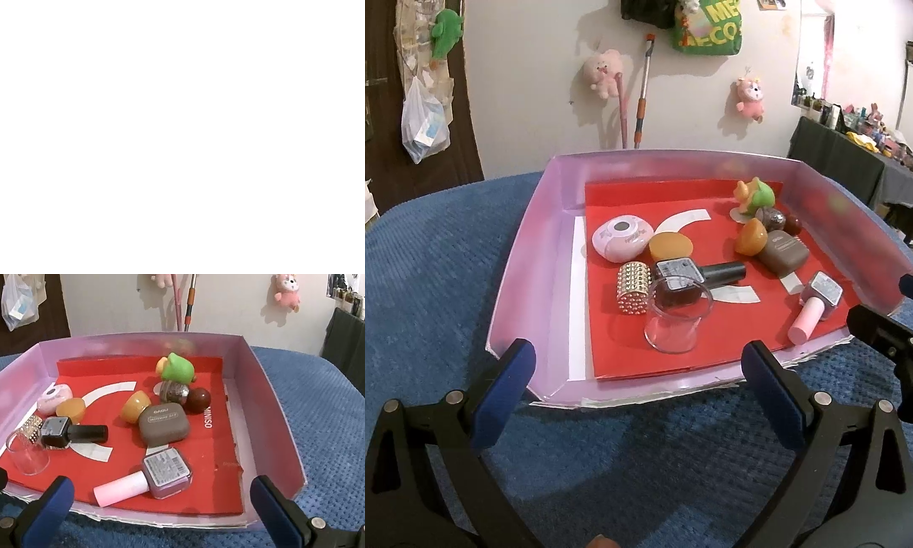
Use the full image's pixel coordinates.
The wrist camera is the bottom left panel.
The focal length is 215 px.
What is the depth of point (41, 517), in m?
0.070
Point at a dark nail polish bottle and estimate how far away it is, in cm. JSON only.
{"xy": [73, 434], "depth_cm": 20.6}
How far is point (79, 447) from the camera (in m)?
0.210
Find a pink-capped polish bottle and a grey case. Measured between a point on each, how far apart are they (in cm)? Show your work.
Pink-capped polish bottle: at (150, 479), depth ≈ 15.5 cm
Grey case: at (164, 423), depth ≈ 20.4 cm
Difference across the image ≈ 4.2 cm
Depth difference = 20.4 - 15.5 = 4.9 cm
Distance = √(difference across the image² + depth difference²) = √(4.2² + 4.9²) = 6.5 cm
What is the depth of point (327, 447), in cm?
18.7
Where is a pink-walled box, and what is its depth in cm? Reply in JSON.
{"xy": [269, 404], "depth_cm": 15.7}
